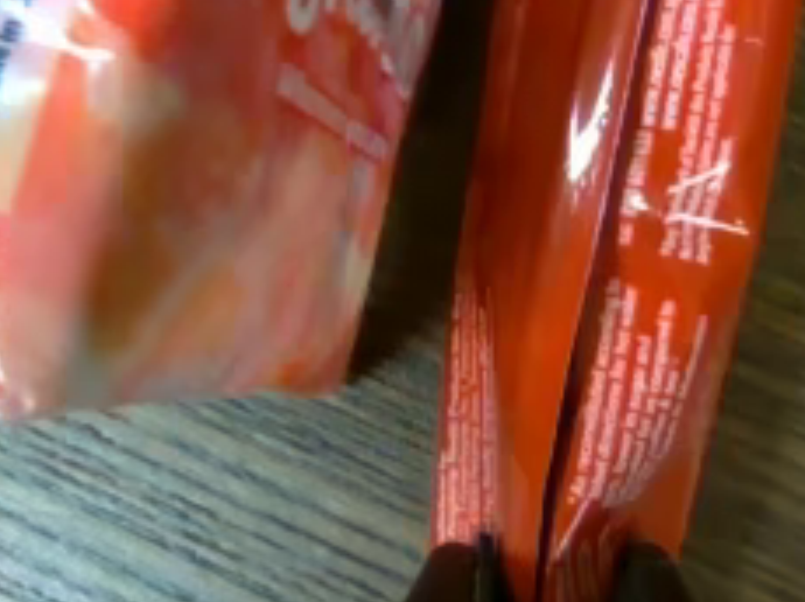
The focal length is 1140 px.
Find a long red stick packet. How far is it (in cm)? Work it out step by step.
Location: (628, 141)
Opposite edges: (489, 82), (780, 127)
Apparent size = √((780 - 489)² + (127 - 82)²) = 294 px
True size ≈ 2.5 cm
Depth = focal length · true size / apparent size = 1140 · 2.5 / 294 = 9.7 cm
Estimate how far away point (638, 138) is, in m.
0.094
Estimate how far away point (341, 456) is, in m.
0.109
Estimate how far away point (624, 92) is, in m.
0.094
